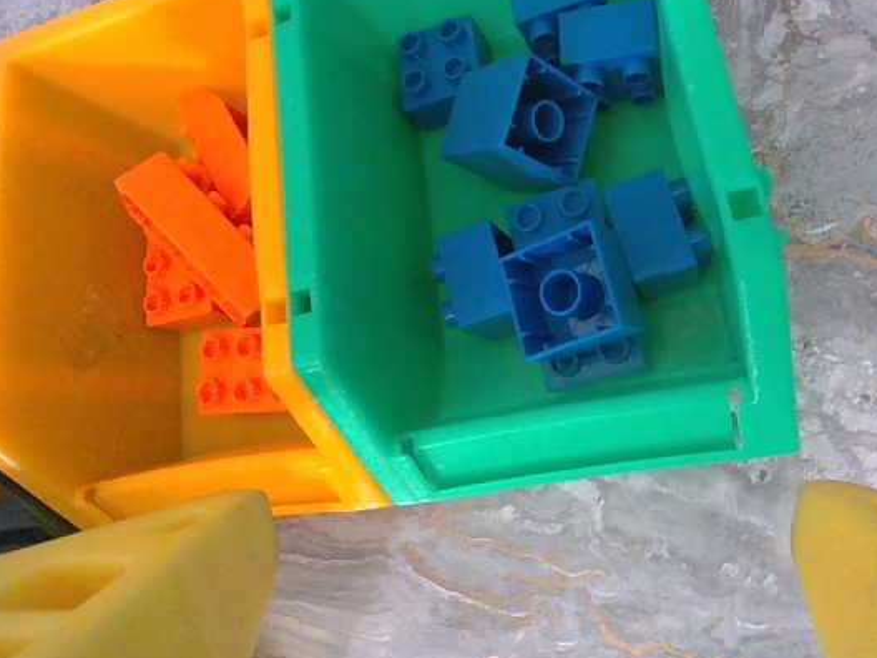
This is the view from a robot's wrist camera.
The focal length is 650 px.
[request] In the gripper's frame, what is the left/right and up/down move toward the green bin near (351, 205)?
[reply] 54 millimeters left and 6 millimeters up.
